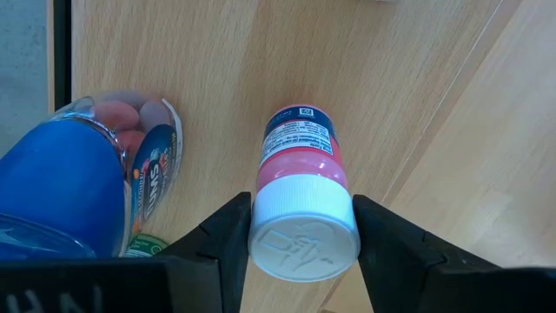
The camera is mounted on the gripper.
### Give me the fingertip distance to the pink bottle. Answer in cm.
2.5 cm.

